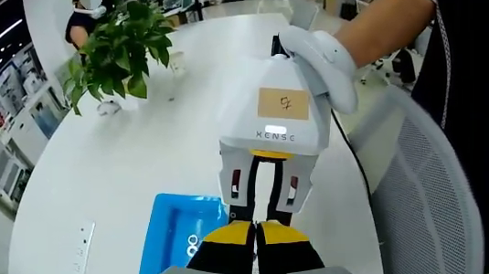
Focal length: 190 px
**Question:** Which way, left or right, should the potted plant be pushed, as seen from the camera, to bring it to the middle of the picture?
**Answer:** right

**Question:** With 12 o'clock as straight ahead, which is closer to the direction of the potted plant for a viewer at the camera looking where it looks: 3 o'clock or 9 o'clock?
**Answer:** 9 o'clock

